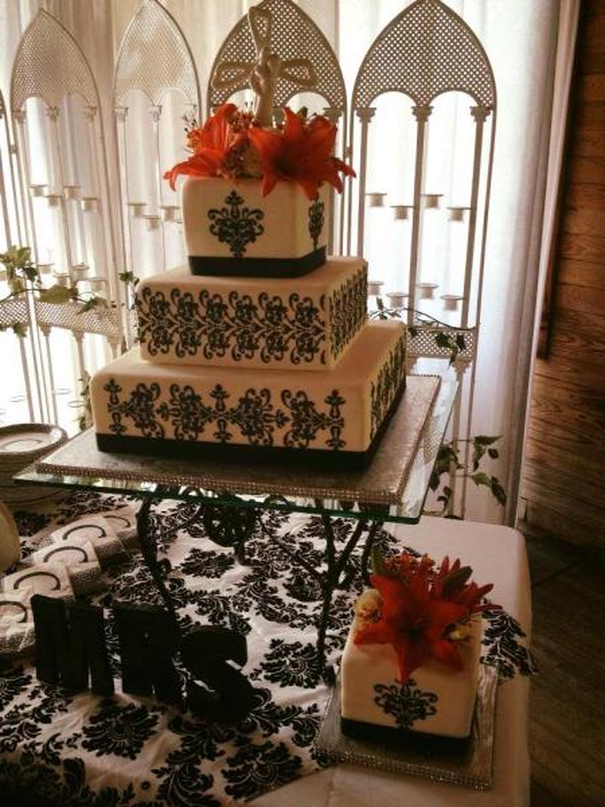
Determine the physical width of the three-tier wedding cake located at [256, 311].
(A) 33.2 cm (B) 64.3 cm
A
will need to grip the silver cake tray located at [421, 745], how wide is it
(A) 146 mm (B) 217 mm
B
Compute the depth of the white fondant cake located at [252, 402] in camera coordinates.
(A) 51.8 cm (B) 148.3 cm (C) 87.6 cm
B
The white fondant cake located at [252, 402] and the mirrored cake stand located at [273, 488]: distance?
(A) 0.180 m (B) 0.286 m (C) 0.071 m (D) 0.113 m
D
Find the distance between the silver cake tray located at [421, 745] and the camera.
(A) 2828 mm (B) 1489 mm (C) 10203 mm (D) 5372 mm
B
